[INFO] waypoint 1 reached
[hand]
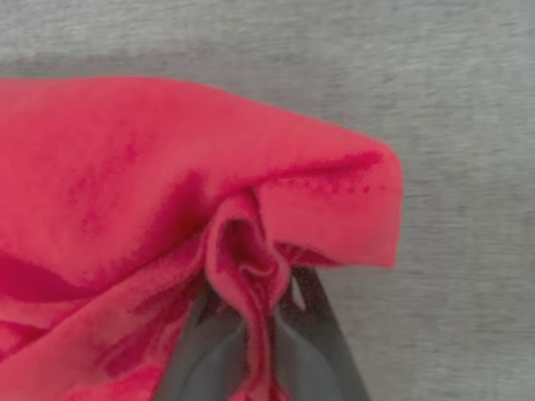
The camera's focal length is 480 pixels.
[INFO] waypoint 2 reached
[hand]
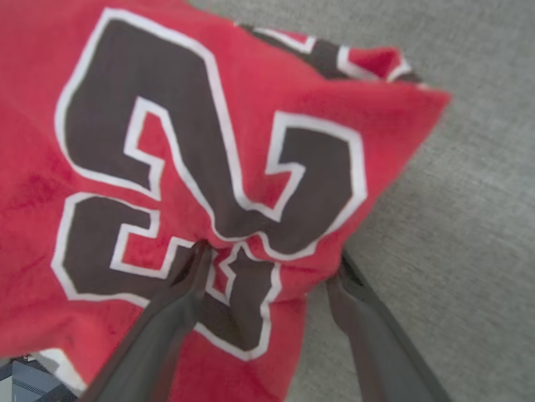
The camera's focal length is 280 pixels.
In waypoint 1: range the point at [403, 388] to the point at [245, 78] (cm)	10.0
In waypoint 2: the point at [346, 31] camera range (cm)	8.6
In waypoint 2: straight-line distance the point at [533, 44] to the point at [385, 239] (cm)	6.9
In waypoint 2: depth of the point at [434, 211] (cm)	8.4
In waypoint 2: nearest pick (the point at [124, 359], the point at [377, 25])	point at [124, 359]
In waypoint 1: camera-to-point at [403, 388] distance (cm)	14.0
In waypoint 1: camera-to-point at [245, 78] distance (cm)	14.2
